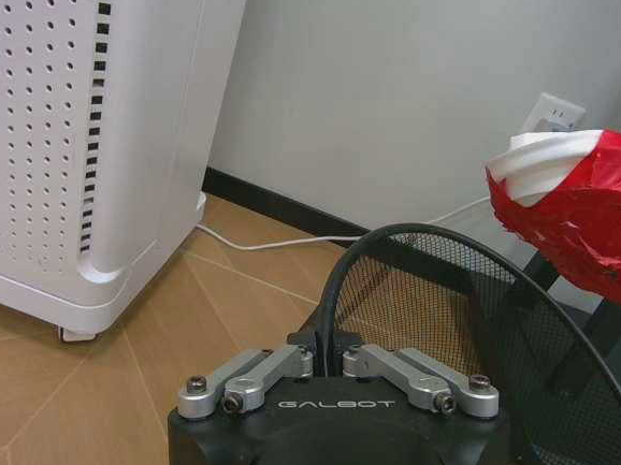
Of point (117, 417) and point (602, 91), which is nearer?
point (117, 417)

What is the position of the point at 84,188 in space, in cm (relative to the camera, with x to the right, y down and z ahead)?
(-20.8, -4.0, 38.3)

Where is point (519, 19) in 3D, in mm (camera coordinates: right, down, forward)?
(353, -359, 723)

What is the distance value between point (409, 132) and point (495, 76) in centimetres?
17.6

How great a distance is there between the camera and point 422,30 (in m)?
0.755

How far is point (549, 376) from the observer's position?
0.645 metres

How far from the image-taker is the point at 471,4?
0.726m

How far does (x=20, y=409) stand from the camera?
435 mm

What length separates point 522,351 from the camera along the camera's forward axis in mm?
680

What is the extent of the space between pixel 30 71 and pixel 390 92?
2.033ft

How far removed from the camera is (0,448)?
39.8 cm

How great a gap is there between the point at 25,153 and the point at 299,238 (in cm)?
61.2

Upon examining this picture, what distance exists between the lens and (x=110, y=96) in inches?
13.80

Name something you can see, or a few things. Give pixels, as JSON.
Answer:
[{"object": "bin mesh", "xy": [439, 313]}, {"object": "white cable", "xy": [278, 244]}]

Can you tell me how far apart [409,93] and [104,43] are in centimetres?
60.0

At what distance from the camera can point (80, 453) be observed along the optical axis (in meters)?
0.419

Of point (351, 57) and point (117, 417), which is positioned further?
point (351, 57)

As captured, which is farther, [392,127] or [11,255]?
[392,127]
